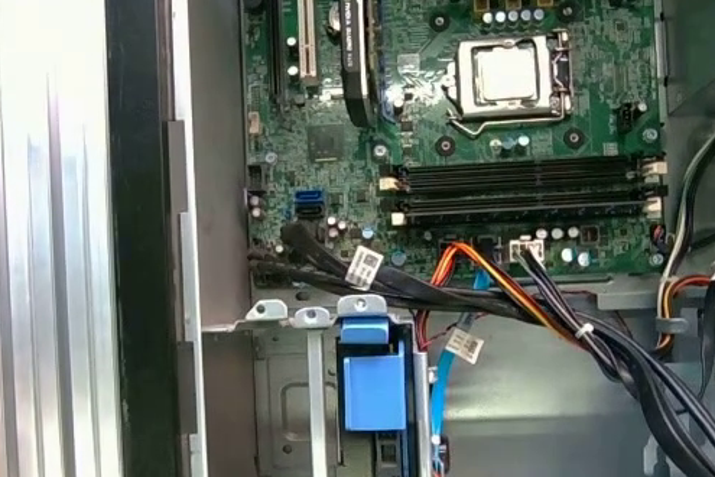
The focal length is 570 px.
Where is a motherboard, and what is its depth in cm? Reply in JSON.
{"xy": [438, 103], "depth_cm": 34.0}
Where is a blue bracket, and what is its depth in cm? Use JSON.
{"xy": [373, 377], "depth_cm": 20.2}
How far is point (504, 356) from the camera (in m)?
0.354
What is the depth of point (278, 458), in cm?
35.9
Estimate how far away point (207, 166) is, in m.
0.278
